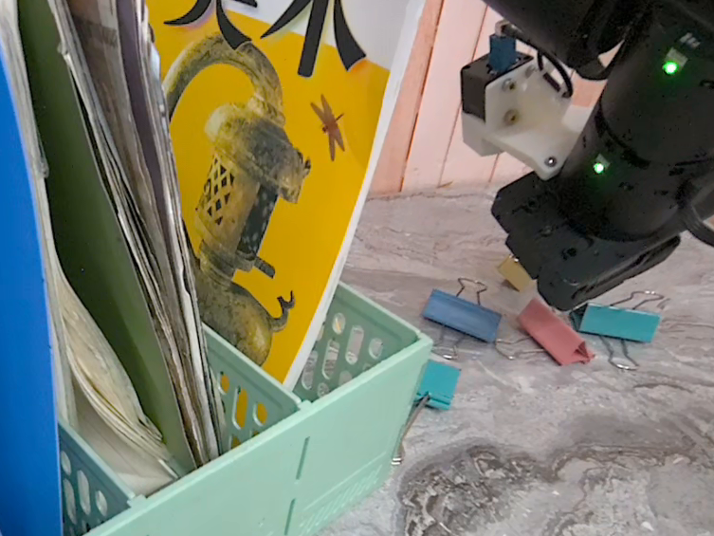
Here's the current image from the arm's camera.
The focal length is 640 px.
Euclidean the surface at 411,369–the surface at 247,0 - 16.7 cm
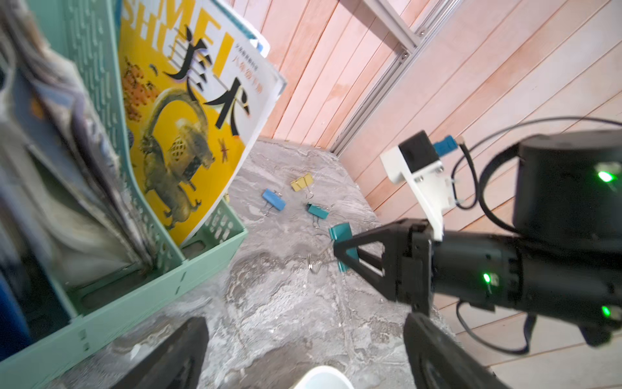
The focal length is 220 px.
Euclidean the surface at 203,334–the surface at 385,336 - 42.4 cm
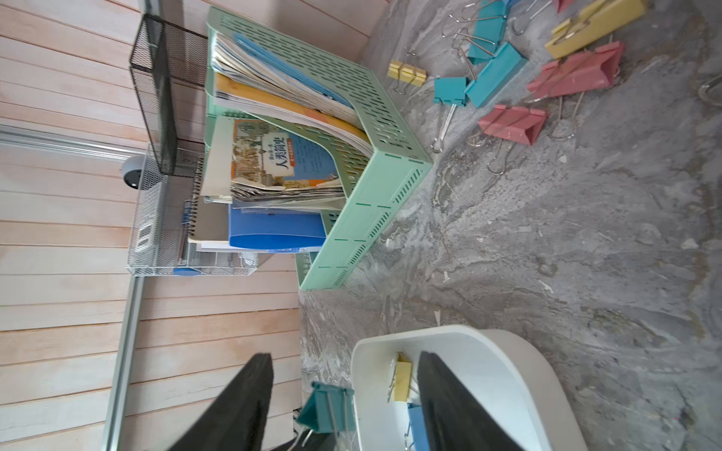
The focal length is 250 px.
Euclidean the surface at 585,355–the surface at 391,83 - 40.3 cm
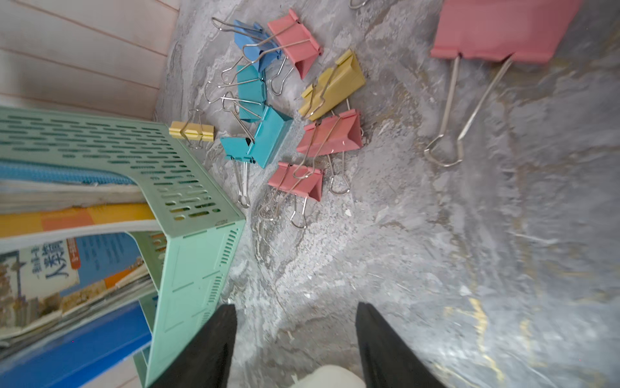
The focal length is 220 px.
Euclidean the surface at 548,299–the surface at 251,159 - 23.5 cm
